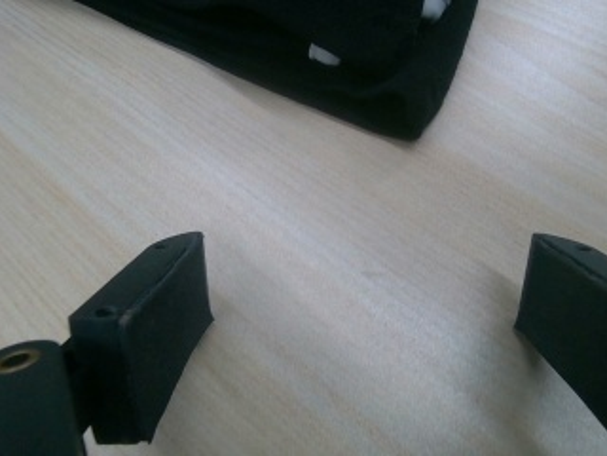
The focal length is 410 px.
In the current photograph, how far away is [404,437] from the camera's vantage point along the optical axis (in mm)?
92

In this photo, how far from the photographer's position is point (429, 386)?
0.10 meters

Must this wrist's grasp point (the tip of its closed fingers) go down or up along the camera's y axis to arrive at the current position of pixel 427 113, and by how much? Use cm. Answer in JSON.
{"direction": "up", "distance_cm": 4.2}

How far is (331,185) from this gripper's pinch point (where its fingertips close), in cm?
2.2

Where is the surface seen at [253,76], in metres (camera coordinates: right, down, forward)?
(-0.017, -0.051, 0.140)

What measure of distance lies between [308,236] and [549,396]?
7.1 cm

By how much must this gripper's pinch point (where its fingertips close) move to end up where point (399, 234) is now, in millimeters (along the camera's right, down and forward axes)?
(12, -5, 2)

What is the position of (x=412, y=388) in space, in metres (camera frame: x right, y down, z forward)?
(0.026, 0.038, 0.096)

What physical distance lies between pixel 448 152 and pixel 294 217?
0.05m

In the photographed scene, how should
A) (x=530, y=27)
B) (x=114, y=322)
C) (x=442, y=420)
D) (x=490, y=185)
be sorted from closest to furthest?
(x=114, y=322), (x=442, y=420), (x=490, y=185), (x=530, y=27)

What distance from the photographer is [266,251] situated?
113mm

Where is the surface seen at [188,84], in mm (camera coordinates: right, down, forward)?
(-39, -48, 141)

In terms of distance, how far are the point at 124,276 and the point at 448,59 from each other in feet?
0.40

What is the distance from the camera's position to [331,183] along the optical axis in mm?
122

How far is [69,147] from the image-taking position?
5.17 inches

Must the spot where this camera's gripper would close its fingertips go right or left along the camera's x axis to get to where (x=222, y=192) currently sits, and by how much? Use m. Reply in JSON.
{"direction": "left", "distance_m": 0.038}

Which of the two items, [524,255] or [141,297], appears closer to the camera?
[141,297]

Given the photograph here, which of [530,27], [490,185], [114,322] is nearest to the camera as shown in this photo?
[114,322]

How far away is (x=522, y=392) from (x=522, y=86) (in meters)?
0.10

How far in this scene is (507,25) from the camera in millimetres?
150

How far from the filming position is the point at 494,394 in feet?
0.31

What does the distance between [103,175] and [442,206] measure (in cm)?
10.1

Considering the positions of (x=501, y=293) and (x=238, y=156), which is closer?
(x=501, y=293)

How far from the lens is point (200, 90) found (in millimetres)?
140

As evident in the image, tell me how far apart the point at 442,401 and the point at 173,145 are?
105mm

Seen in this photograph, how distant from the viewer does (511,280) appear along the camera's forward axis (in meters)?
0.11

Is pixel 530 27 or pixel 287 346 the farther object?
pixel 530 27
